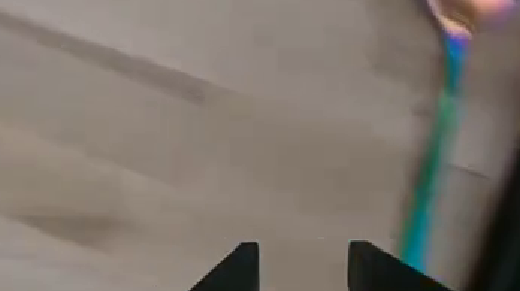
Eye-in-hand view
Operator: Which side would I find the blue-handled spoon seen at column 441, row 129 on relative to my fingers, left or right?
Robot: Going by the photo, right.
